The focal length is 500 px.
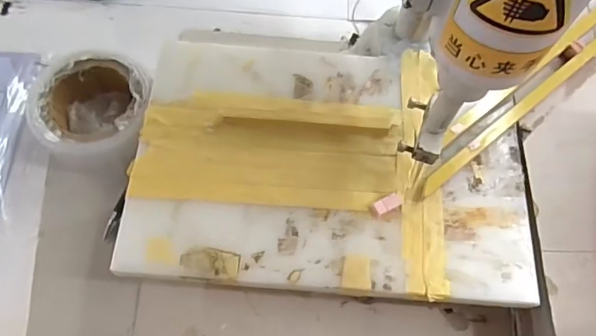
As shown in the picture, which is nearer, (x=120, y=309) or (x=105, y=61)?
(x=120, y=309)

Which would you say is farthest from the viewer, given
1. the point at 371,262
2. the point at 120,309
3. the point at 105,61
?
the point at 105,61

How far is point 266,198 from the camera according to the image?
1.206 ft

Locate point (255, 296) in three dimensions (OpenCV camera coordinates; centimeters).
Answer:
(-3.4, 10.4, 39.8)

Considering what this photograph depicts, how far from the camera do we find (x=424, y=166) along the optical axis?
37.8 centimetres

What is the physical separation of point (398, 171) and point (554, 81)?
15.9cm

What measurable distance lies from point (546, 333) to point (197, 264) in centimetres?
24.7

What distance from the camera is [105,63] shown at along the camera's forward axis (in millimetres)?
429

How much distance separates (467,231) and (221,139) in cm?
19.5

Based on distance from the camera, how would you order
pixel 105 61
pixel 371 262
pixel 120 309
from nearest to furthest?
1. pixel 371 262
2. pixel 120 309
3. pixel 105 61

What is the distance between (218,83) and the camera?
403mm

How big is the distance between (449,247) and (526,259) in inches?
2.17

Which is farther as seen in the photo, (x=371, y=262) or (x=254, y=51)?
(x=254, y=51)

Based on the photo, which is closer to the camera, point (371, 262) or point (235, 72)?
point (371, 262)

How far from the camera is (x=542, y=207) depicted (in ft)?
1.219

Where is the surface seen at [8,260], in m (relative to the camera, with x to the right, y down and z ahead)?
(-0.232, 0.074, 0.397)

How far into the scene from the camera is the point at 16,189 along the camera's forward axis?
1.377ft

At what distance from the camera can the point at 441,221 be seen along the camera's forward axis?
364 millimetres

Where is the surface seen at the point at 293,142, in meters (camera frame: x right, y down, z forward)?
(-0.004, -0.019, 0.383)

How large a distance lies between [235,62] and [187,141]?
0.082 meters

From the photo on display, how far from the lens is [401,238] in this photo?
0.358 metres

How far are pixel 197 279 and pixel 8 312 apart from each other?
0.519 ft

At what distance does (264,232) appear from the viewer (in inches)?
14.03
